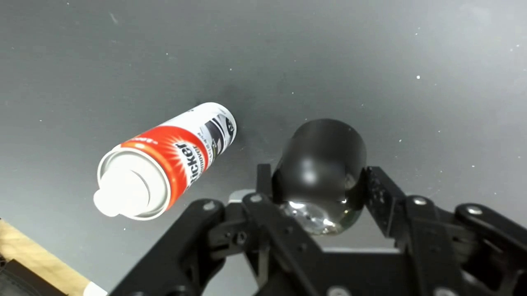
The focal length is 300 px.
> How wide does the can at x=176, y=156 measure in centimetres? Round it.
5 cm
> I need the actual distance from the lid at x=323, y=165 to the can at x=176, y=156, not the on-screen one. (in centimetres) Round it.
10 cm
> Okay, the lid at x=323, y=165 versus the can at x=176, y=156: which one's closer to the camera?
The lid
